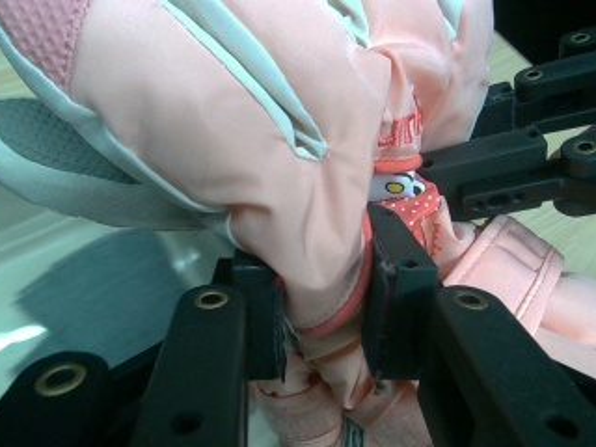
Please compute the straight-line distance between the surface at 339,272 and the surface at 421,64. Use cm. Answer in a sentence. I'd say 5.1 cm.
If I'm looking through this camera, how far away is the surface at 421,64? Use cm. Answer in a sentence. The depth is 9.4 cm.
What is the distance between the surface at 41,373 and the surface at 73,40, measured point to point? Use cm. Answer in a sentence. It comes to 5.4 cm.
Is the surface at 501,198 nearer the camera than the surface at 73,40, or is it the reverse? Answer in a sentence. The surface at 73,40 is closest.
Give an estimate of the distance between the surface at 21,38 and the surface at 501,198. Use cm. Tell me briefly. Estimated: 10.3 cm.
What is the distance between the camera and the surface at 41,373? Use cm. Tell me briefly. Looks like 5.7 cm.
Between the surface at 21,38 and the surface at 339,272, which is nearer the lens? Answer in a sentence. The surface at 21,38 is the nearer one.
